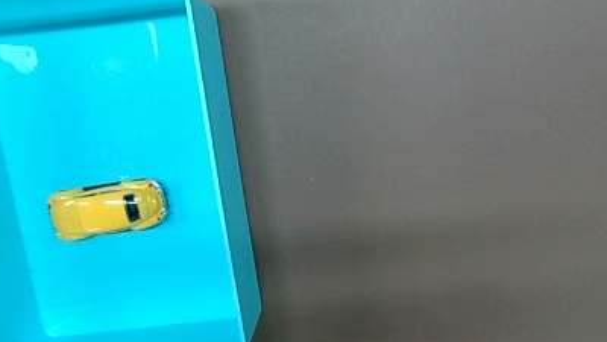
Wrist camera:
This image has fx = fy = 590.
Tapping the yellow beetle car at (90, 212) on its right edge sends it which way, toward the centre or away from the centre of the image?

Away from the centre.

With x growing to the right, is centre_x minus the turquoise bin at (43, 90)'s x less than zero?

No.

